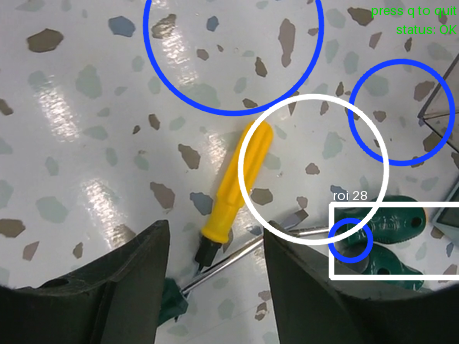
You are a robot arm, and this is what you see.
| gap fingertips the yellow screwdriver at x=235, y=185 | 0.047 m |
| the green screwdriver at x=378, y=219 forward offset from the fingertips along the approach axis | 0.033 m |
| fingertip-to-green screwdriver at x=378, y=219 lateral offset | 0.109 m to the right |
